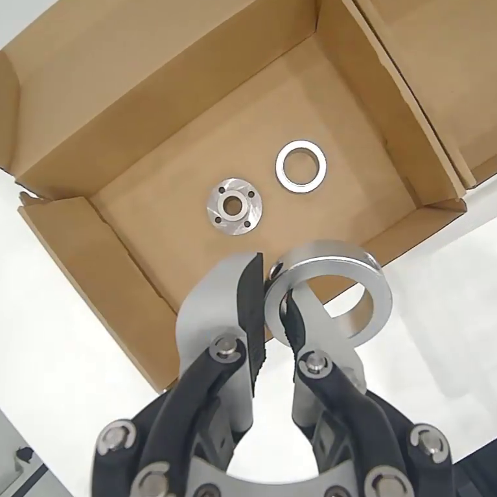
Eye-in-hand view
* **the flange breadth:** 6 cm
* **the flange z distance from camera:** 32 cm
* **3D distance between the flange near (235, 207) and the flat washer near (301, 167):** 8 cm
